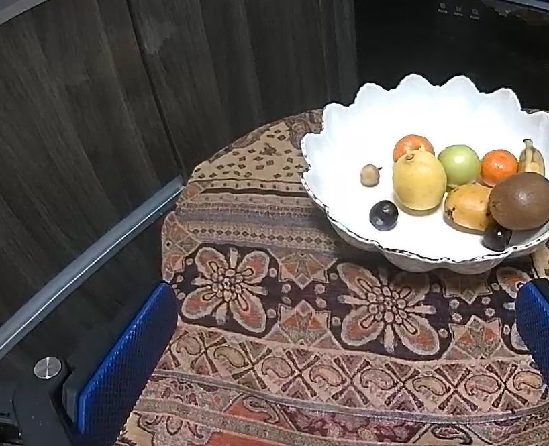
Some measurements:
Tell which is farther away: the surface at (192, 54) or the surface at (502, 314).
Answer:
The surface at (192, 54).
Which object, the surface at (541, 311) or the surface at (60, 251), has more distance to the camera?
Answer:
The surface at (60, 251).
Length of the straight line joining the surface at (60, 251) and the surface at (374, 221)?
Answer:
397 mm.
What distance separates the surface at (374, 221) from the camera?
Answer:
400 mm.
